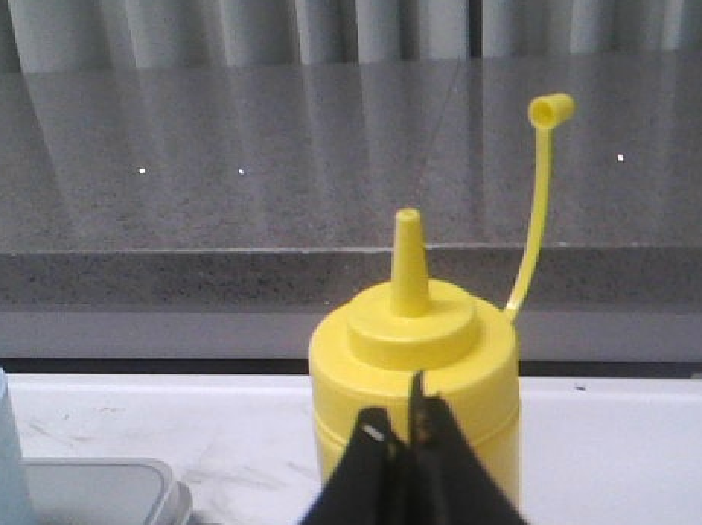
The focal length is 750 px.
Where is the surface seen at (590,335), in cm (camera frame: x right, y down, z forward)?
(14.9, 4.6, 46.1)

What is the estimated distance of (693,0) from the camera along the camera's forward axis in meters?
0.91

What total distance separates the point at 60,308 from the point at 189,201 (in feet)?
0.38

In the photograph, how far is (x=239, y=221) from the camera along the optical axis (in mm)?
514

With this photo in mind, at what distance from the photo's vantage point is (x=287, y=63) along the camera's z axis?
1.04 meters

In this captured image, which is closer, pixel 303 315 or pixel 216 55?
pixel 303 315

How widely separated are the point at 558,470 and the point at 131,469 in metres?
0.22

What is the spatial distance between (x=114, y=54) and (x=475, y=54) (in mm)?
489

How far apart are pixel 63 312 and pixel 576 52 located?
2.351 feet

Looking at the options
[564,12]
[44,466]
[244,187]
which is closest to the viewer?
[44,466]

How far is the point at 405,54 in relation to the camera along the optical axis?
995 millimetres

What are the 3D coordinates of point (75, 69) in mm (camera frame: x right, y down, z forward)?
(-371, -261, 1039)

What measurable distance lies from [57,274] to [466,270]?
0.26 metres

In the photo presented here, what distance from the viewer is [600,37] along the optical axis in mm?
942

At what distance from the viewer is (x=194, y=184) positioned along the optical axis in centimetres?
59.5

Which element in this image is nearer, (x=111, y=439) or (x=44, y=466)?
(x=44, y=466)

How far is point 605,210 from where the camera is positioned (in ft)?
1.54

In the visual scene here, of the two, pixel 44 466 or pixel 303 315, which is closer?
pixel 44 466

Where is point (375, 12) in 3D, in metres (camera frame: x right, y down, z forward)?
(0.032, -0.321, 0.965)

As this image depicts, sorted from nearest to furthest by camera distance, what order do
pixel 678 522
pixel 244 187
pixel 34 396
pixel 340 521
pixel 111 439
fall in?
pixel 340 521 < pixel 678 522 < pixel 111 439 < pixel 34 396 < pixel 244 187

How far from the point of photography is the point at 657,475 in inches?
15.10

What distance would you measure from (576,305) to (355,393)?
28.7 cm

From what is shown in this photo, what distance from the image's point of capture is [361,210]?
51.4cm
